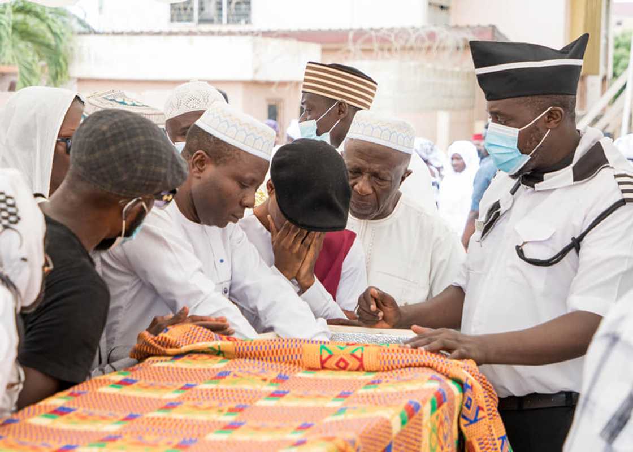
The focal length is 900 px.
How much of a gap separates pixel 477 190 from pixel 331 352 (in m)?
7.53

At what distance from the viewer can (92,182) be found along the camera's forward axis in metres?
2.48

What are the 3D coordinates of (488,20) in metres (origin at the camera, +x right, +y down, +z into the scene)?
(5.25, -6.31, 27.64)

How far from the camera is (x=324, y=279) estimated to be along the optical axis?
4.25 m

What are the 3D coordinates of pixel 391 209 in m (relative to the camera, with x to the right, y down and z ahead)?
(0.39, -0.09, 4.70)

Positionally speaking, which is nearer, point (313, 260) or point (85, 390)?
point (85, 390)

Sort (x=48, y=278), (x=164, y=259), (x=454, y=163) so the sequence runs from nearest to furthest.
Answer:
1. (x=48, y=278)
2. (x=164, y=259)
3. (x=454, y=163)

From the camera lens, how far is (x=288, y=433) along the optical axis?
2.09 meters

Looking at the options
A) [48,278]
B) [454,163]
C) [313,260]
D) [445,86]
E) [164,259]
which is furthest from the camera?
[445,86]

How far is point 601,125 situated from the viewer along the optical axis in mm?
23359

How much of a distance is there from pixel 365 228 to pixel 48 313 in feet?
8.44

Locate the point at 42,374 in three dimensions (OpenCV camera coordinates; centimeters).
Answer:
(-70, 38, 229)

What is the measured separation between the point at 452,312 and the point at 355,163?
932mm

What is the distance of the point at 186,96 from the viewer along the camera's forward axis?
222 inches

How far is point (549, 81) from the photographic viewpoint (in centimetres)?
348

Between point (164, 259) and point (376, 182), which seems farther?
point (376, 182)

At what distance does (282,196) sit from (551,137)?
1067mm

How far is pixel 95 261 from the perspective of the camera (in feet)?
9.77

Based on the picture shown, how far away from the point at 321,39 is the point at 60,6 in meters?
14.1

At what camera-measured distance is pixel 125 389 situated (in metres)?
2.43

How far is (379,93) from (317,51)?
10.3ft

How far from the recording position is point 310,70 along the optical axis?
5930mm

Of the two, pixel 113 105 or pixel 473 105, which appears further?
pixel 473 105
